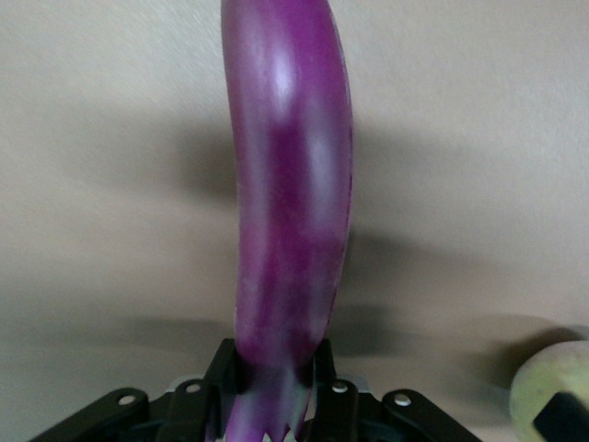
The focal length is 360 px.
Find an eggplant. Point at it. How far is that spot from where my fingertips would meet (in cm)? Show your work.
Where the fingertips would meet: pixel (274, 359), depth ≈ 16.4 cm
Eggplant: pixel (285, 68), depth ≈ 9.7 cm
Ahead = object depth - fingertip depth = 9.7 - 16.4 = -6.7 cm
Right of the fingertips ≈ 0.7 cm
Down from the fingertips ≈ -10.5 cm
Total distance = √(ahead² + right² + down²) = √((-6.7)² + 0.7² + (-10.5)²) = 12.5 cm
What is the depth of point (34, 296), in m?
0.15
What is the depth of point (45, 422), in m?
0.17
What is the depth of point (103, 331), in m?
0.16
